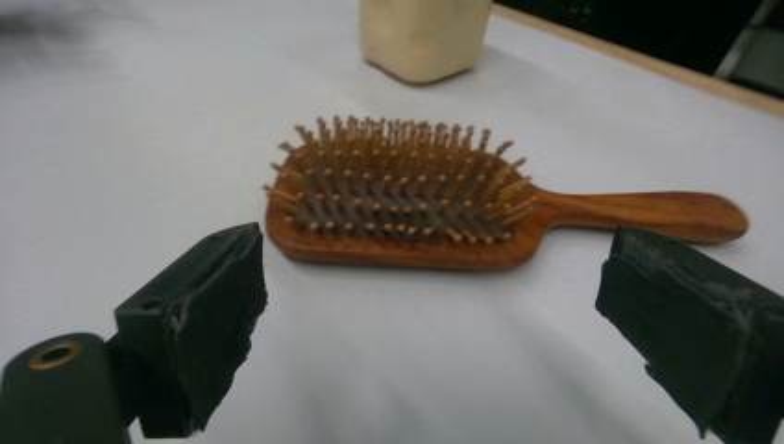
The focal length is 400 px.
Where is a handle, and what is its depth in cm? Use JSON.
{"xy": [692, 217], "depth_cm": 19.8}
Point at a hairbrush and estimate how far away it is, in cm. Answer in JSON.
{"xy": [392, 191], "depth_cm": 18.2}
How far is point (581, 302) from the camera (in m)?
0.179
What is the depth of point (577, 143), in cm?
27.3
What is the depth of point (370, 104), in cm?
29.5
